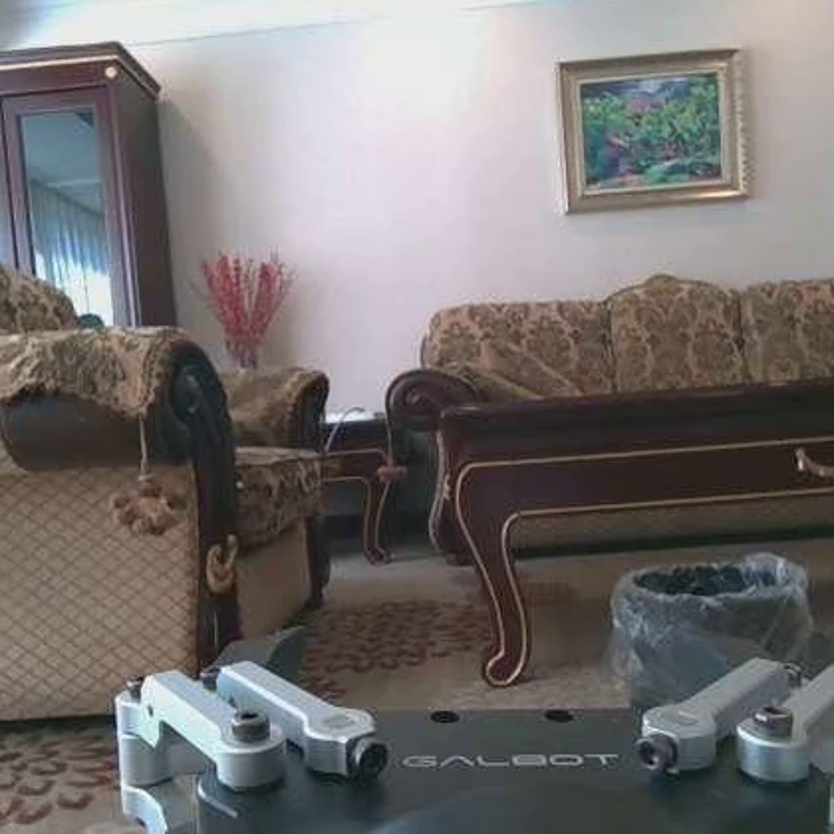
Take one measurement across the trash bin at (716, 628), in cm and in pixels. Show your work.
Actual span ≈ 22.8 cm
Edges: (610, 642), (811, 616)
Span in the image = √((811 − 610)² + (642 − 616)²) = 203 px
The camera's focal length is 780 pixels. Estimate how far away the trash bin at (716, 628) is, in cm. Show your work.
Depth = focal length × actual span ÷ span in the image = 780 × 22.8 ÷ 203 = 87.6 cm
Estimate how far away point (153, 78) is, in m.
3.316
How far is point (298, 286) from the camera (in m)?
3.429
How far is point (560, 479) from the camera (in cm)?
136.0
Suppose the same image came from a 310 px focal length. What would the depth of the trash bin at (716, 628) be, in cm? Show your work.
Depth = focal length × actual span ÷ span in the image = 310 × 22.8 ÷ 203 = 34.8 cm
